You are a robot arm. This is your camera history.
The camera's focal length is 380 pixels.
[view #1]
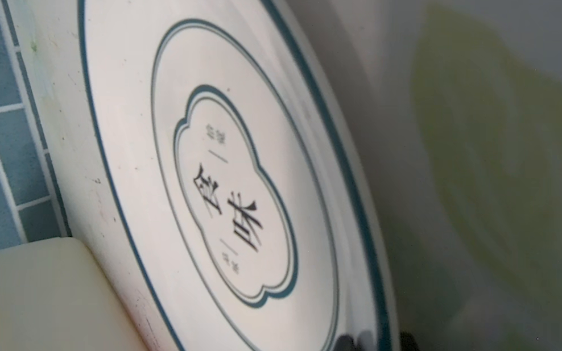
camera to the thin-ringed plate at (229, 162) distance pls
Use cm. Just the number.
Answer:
13.6
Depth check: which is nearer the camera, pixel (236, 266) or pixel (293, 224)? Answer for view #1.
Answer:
pixel (293, 224)
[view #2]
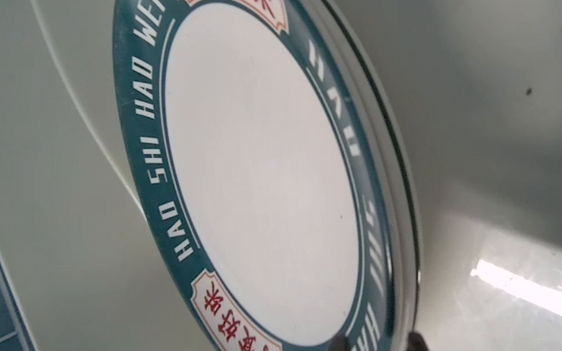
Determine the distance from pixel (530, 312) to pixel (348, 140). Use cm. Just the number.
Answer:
6.9
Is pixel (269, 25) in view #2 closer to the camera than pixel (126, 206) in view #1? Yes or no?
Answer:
Yes
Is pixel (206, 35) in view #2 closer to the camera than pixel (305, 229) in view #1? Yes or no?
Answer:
No
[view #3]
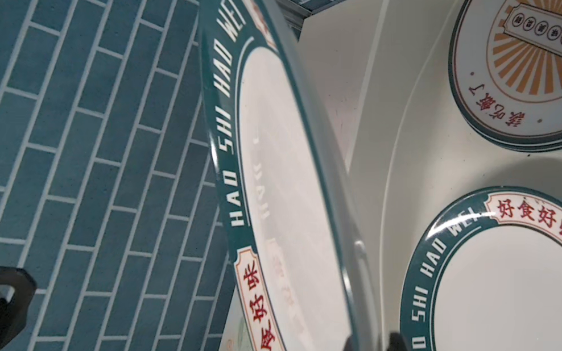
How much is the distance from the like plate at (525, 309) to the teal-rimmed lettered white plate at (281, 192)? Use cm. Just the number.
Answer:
18.9
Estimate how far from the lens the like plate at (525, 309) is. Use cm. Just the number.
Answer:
23.5
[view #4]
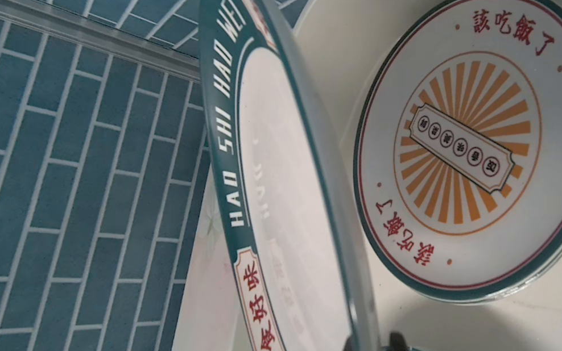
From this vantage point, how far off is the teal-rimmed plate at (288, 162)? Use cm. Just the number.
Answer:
15.9
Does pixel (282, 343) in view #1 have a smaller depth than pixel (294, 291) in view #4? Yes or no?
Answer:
Yes
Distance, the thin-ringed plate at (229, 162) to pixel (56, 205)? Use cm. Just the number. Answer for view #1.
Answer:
55.3
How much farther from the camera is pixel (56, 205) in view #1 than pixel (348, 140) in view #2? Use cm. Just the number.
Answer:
52.3
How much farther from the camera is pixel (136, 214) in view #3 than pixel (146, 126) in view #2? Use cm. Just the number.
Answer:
50.5
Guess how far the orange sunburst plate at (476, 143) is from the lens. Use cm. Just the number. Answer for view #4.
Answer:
21.2
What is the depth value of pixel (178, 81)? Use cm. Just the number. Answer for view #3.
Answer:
70.8
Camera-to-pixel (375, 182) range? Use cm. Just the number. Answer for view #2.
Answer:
8.8
